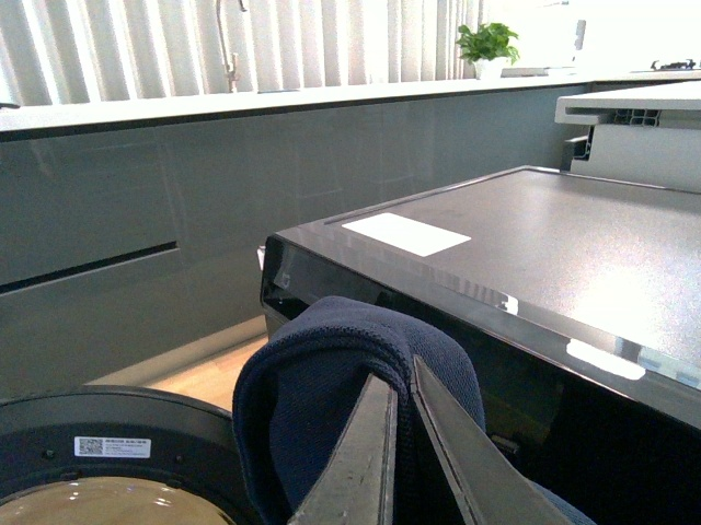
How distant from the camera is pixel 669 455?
8.42 inches

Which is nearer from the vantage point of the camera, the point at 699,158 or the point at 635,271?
the point at 635,271

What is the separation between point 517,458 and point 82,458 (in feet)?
1.478

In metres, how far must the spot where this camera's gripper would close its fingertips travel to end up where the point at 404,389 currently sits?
0.015

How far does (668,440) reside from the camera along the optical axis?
8.39 inches

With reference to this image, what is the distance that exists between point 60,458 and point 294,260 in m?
0.329

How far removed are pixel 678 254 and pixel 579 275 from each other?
120 mm

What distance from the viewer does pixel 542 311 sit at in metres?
0.316

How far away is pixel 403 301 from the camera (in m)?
0.348

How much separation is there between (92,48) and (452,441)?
2072 millimetres

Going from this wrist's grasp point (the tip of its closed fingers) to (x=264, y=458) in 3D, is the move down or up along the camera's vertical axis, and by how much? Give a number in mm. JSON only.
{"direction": "down", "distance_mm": 31}

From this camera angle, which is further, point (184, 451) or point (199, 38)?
point (199, 38)

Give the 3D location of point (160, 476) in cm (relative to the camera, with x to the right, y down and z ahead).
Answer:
(-21.6, 23.8, 49.1)

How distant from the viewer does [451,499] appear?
6.8 centimetres

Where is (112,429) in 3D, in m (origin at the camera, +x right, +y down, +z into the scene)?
(-0.262, 0.178, 0.475)

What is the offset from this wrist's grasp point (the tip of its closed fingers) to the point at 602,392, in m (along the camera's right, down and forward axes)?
(0.129, 0.045, 0.134)

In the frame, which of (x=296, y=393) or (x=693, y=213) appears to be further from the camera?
(x=693, y=213)

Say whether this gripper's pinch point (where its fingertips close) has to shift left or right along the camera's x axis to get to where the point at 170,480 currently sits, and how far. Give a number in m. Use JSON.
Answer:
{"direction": "left", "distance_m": 0.214}

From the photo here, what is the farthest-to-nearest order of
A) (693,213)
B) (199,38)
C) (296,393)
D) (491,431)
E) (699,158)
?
(199,38) → (699,158) → (693,213) → (491,431) → (296,393)

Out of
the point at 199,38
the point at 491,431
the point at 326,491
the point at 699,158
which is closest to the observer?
the point at 326,491

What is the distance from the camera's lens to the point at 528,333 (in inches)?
11.30

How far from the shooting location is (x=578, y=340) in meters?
0.277

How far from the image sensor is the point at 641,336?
11.18 inches

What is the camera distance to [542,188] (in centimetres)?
66.0

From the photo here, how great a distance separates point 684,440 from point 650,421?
0.048 ft

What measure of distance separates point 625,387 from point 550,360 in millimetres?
40

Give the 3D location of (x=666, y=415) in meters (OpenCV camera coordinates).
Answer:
(0.157, 0.073, 0.214)
